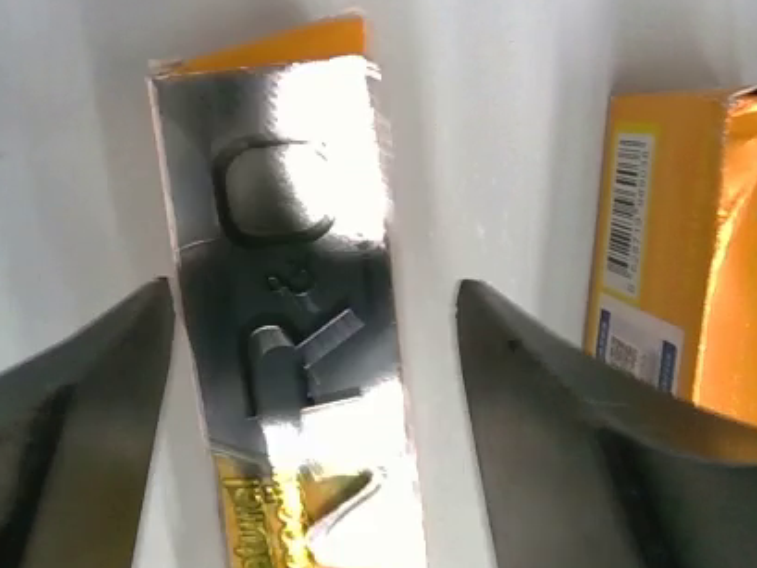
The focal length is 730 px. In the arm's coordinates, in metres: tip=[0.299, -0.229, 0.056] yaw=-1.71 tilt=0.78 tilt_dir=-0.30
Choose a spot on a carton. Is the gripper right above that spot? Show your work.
Carton: pixel (735, 189)
Spot straight below the gripper: (307, 292)
Gap right in the picture ≈ 0.096 m
Gap up in the picture ≈ 0.021 m
Picture right, in the arm's axes = (cos(yaw), sin(yaw)) = (cos(-1.71), sin(-1.71)) = (-0.139, -0.990)
Picture up, in the arm's axes = (-sin(yaw), cos(yaw)) = (0.990, -0.139)
Move = gap right × picture right + gap up × picture up = 0.096 × (-0.139, -0.990) + 0.021 × (0.990, -0.139) = (0.007, -0.098) m
Goal = tip + move = (0.299, -0.229) + (0.007, -0.098) = (0.306, -0.327) m
Distance to move = √(0.007² + (-0.098)²) = 0.098 m
Lined up (within 0.02 m)? 0.098 ≥ 0.02, so no
